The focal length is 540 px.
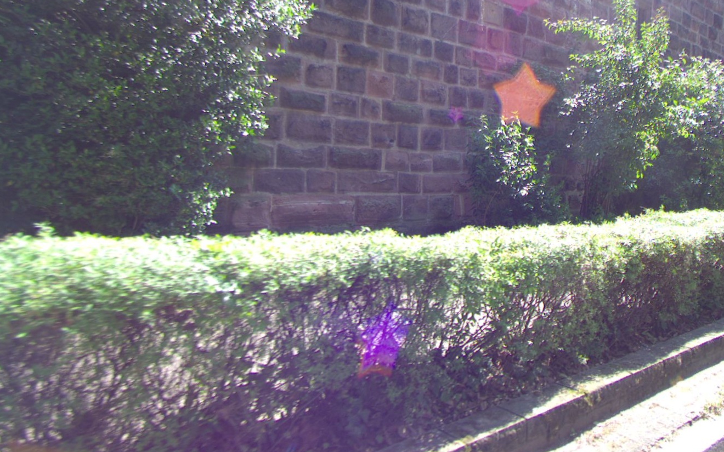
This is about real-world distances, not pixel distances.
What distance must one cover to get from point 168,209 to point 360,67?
13.0 feet

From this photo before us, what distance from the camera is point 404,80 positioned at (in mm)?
9224

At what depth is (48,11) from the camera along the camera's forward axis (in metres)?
5.07

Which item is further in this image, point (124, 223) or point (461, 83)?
point (461, 83)

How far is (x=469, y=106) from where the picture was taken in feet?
33.5

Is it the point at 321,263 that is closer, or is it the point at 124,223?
the point at 124,223

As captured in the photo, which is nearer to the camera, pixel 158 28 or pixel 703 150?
pixel 158 28

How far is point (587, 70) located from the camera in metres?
12.3

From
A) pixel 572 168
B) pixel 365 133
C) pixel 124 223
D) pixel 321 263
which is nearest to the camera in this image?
pixel 124 223

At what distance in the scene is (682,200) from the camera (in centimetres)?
1337

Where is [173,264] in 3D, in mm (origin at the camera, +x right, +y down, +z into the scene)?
(-2136, 406, 6498)

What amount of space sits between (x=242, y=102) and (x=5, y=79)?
7.99ft

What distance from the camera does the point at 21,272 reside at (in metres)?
6.39

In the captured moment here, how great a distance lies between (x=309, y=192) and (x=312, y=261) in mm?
1086

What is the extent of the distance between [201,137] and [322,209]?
3.16 m

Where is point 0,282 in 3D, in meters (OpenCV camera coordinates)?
(-3.84, 0.56, 6.28)

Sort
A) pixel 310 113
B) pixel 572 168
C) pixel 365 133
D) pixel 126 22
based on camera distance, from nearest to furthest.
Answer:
pixel 126 22 → pixel 310 113 → pixel 365 133 → pixel 572 168

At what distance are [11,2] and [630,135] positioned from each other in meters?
9.01

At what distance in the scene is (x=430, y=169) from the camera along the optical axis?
974cm

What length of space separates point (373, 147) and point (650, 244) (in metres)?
5.78

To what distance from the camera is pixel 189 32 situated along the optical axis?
5.29m

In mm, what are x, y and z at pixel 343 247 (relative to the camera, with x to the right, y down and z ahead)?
(-287, 327, 8738)

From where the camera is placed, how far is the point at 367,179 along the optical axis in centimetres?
896
